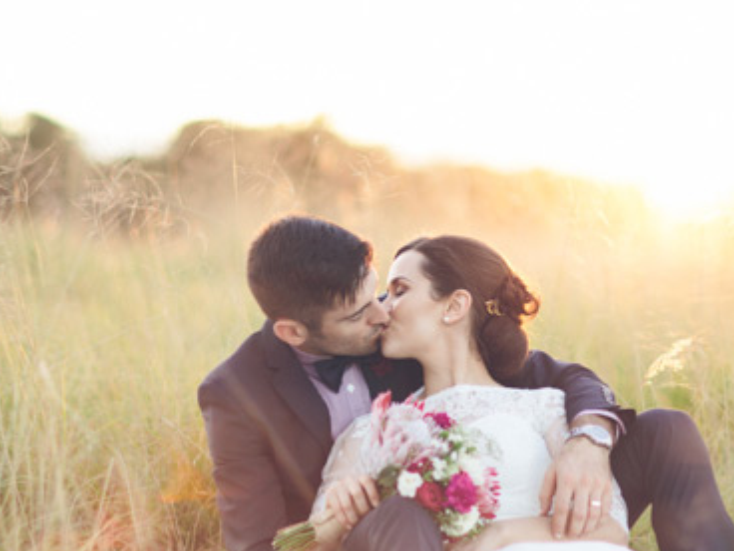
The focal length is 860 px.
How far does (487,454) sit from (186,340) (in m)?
2.50

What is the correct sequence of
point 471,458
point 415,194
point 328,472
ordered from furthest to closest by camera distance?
point 415,194, point 328,472, point 471,458

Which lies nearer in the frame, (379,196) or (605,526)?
(605,526)

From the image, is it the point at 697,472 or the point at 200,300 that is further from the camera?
the point at 200,300

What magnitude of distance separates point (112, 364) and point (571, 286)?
326 centimetres

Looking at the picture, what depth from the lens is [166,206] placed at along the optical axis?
5054mm

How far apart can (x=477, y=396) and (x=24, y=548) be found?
1.94 m

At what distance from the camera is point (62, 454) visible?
11.2 ft

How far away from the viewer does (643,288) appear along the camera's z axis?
6.34 m

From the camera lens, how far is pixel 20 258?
4706mm

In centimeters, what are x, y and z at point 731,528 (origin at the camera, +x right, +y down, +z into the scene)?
(129, 89, 300)

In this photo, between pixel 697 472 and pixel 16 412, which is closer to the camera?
pixel 697 472

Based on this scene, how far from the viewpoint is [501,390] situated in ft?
11.5

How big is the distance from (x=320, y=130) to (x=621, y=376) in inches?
100

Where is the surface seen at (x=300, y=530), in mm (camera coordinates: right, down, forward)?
(-242, 921, 3095)

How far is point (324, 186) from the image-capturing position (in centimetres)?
656

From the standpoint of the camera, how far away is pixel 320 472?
3556 millimetres

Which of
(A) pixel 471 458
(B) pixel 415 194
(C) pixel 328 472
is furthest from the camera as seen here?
(B) pixel 415 194

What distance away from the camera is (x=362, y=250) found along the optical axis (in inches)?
140

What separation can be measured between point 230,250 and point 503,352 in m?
2.56

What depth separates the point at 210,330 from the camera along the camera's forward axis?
5.03 meters

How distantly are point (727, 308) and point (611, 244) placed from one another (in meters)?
1.27

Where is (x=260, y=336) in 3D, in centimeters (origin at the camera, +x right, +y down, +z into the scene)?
(-45, 26, 367)
